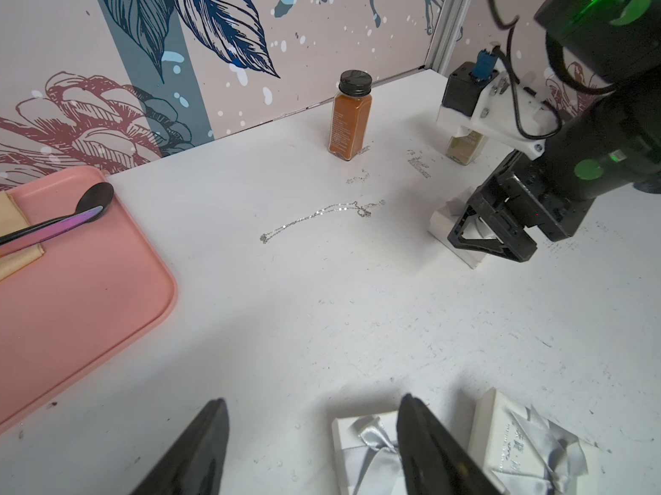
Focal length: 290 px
1. Would the gripper still be short of the orange spice bottle after advancing 20 cm in the direction it points?
Yes.
2. Would the gripper still be short of the dark spoon after advancing 15 cm in the direction it points?
Yes.
3. how far sideways is the dark spoon from the tool tip
Answer in cm. Roughly is fine.
Left by 31 cm.
4. In the wrist cam view, is the orange spice bottle up or down from where the gripper points, and by how much? Answer in cm. Roughly is fine.
Up by 6 cm.
5. So is the orange spice bottle left of the fingers, or right of them?
Right.
